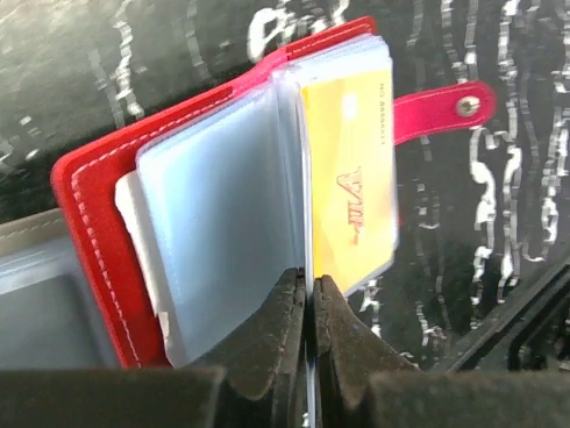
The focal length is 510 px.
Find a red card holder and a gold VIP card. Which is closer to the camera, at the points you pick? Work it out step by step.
Red card holder: at (454, 107), depth ≈ 22.7 cm
Gold VIP card: at (348, 101), depth ≈ 18.4 cm
Comparison: 18.4 < 22.7
Closer: gold VIP card
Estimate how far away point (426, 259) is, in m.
0.29
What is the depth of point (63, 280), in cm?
13.8
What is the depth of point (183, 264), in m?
0.12
